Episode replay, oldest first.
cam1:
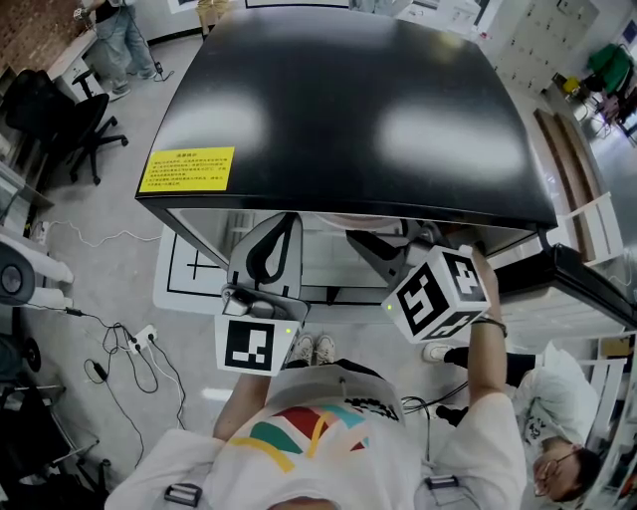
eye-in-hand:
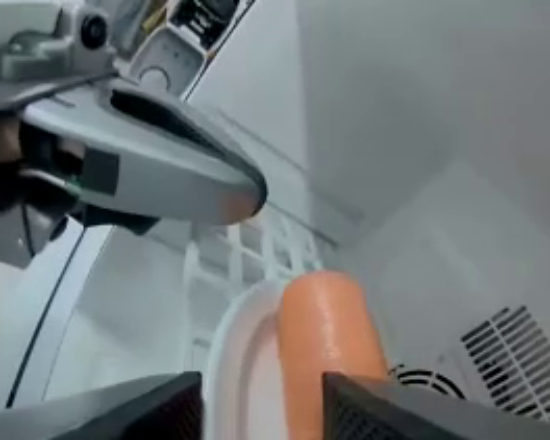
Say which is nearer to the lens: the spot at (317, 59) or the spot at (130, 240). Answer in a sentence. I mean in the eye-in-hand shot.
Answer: In the comparison between the spot at (317, 59) and the spot at (130, 240), the closer to the camera is the spot at (317, 59).
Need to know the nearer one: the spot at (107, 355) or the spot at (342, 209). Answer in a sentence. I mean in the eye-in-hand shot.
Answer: Measured from the camera, the closer of the spot at (107, 355) and the spot at (342, 209) is the spot at (342, 209).
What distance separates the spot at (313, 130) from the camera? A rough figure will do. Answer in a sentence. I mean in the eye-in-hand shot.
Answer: The distance between the lens and the spot at (313, 130) is 22 centimeters.
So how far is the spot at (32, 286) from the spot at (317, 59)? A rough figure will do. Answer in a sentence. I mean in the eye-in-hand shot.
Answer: The distance from the spot at (32, 286) to the spot at (317, 59) is 45 centimeters.
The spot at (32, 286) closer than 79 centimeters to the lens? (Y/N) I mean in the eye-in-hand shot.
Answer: Y.
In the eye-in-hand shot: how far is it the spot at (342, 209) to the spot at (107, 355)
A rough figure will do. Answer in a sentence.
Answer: Measured point to point, the spot at (342, 209) and the spot at (107, 355) are 31 centimeters apart.
